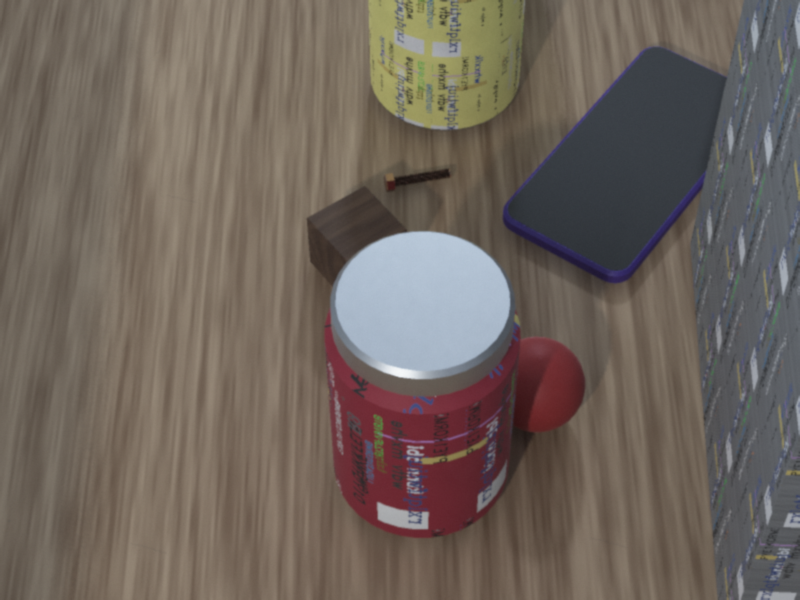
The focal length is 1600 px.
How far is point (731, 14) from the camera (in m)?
0.831
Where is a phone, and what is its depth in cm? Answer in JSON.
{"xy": [624, 167], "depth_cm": 75.7}
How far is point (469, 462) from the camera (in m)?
0.604
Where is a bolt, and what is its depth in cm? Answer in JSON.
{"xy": [414, 178], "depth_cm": 75.7}
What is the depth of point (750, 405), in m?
0.575
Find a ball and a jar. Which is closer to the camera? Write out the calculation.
Ball: pixel (547, 385), depth ~ 64.9 cm
Jar: pixel (422, 382), depth ~ 55.8 cm
Comparison: 55.8 < 64.9
Answer: jar
